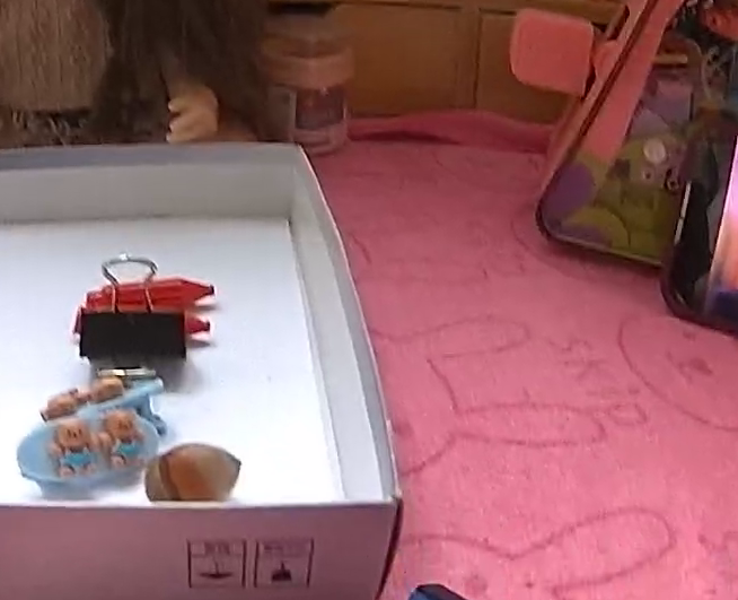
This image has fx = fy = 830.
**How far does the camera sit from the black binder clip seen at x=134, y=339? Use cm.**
25.2 cm

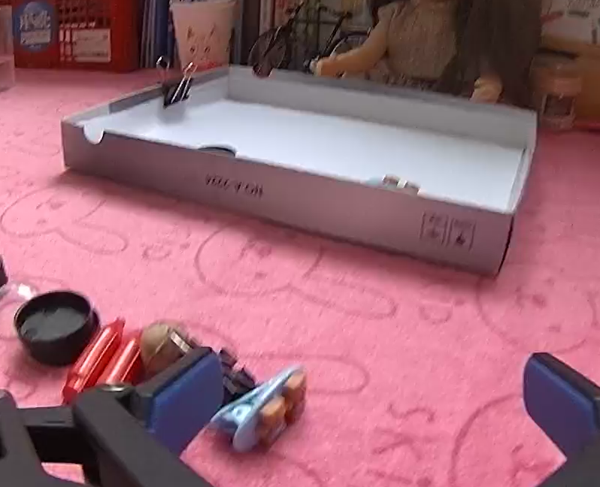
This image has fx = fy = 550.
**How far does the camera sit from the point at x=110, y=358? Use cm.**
19.9 cm

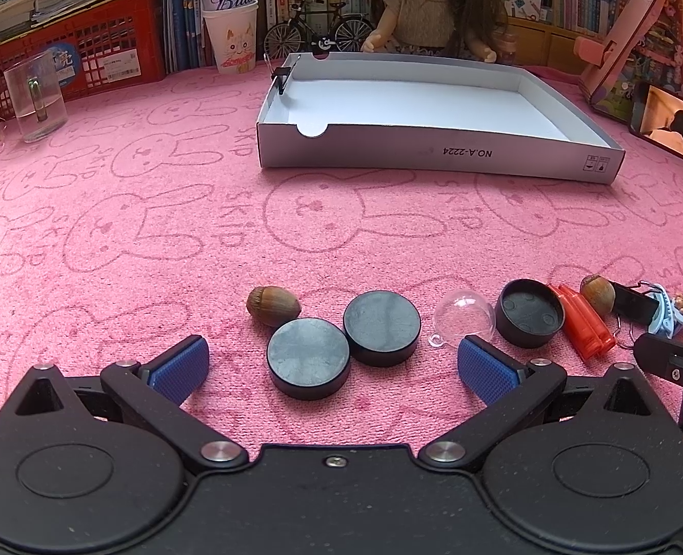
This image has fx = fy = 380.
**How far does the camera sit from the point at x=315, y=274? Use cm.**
19.5 cm

